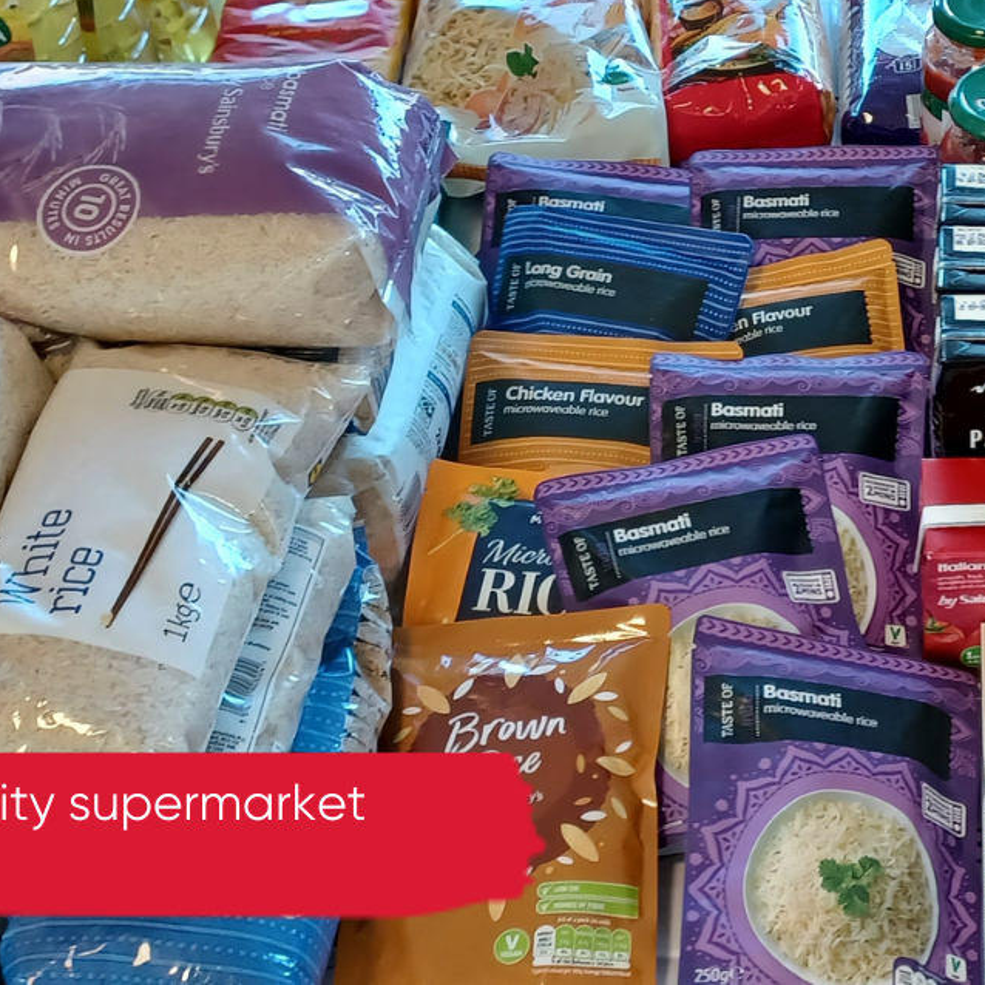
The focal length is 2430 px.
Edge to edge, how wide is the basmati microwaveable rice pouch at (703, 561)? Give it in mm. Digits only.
143
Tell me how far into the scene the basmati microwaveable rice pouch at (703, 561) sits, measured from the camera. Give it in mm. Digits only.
1241
